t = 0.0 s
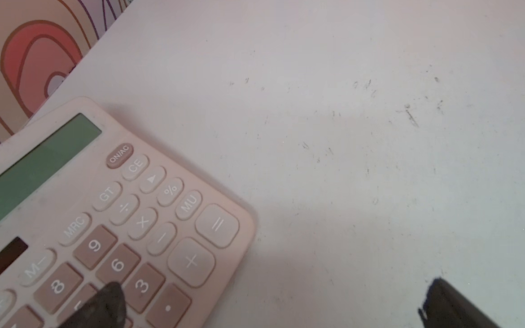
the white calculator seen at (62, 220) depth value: 17.3 cm
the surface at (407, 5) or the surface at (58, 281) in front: The surface at (58, 281)
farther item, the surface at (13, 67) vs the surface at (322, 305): The surface at (13, 67)
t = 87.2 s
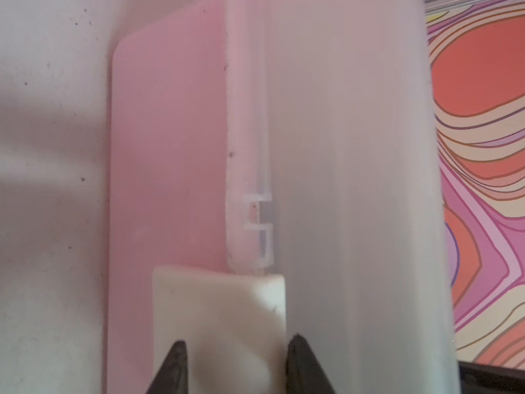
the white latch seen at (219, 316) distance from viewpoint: 9.3 cm
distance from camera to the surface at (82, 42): 12.9 cm
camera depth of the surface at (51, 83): 11.7 cm
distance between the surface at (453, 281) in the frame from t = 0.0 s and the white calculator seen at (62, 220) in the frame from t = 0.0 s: 21.4 cm
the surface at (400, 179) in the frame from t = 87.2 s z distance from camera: 10.5 cm
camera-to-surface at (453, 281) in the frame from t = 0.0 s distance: 16.5 cm
